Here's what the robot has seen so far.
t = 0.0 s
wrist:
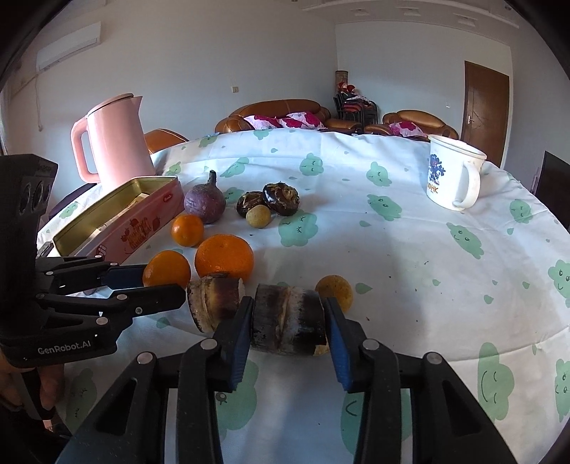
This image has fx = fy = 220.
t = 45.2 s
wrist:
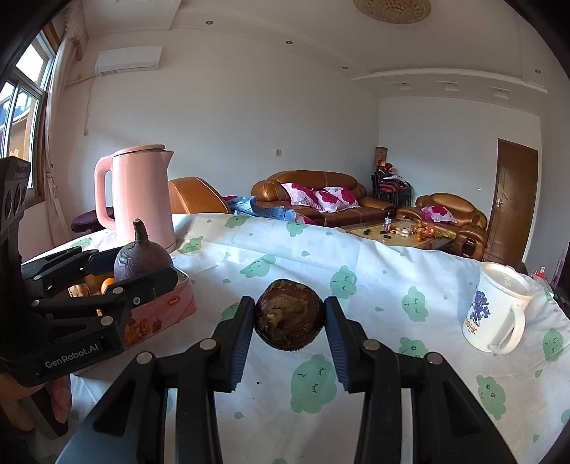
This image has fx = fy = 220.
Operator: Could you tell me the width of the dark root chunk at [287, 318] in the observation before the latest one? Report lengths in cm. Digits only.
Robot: 3.4
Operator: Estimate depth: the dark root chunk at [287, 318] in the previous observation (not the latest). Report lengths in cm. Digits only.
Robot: 9.7
